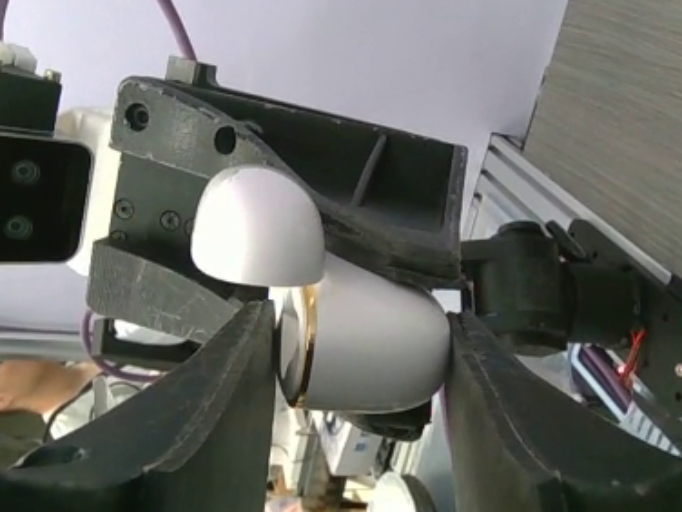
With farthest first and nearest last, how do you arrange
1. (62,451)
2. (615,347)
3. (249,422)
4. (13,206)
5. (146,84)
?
(615,347)
(13,206)
(146,84)
(249,422)
(62,451)

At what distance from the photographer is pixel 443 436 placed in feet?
2.777

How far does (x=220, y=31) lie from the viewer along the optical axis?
689mm

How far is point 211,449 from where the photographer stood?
84 mm

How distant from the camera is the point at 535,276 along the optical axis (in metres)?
0.481

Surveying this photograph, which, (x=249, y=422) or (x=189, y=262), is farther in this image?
(x=189, y=262)

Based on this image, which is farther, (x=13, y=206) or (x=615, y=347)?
(x=615, y=347)

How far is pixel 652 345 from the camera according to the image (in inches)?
20.21

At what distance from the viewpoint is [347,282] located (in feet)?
0.400

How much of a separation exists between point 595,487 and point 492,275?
0.454 metres

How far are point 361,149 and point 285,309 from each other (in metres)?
0.081

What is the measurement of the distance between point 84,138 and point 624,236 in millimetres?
457

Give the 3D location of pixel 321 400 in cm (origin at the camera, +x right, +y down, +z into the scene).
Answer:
(-0.3, 2.5, 12.2)

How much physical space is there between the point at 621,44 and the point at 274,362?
558mm

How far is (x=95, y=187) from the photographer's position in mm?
235

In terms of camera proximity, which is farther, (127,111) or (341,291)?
(127,111)

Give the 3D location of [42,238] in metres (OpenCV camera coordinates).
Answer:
(-0.095, -0.006, 0.231)

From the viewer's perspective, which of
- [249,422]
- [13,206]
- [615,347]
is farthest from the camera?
[615,347]

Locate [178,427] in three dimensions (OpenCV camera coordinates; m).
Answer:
(-0.019, 0.020, 0.085)

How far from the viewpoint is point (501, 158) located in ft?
2.521

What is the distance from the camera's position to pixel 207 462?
8.3 centimetres

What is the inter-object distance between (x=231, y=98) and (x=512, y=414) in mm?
143

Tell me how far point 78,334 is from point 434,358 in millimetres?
747
